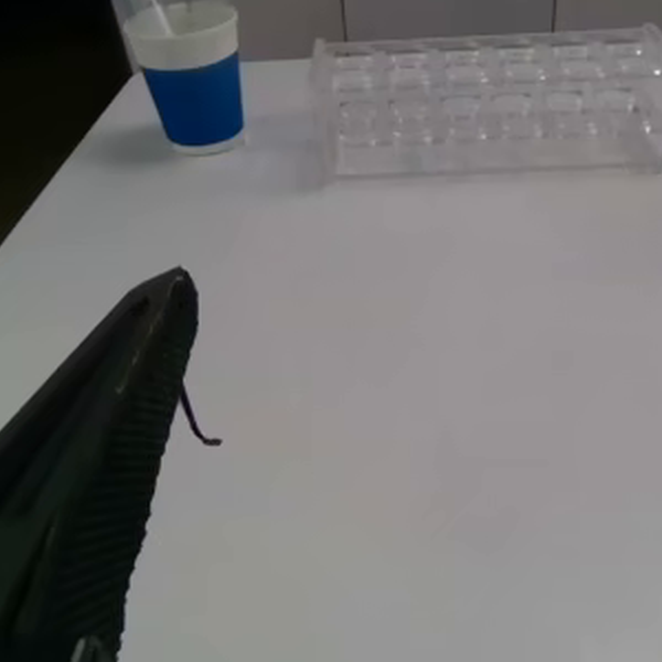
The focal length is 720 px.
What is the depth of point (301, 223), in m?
0.456
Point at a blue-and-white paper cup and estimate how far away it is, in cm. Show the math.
Pixel: (186, 60)
Edges: (180, 6), (187, 151)
Span in pixels = √((187 − 180)² + (151 − 6)²) = 145 px
Real span ≈ 10.3 cm
Depth = focal length × real span ÷ span in pixels = 720 × 10.3 ÷ 145 = 51.1 cm
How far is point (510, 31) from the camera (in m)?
1.354
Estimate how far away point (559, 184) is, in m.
0.478
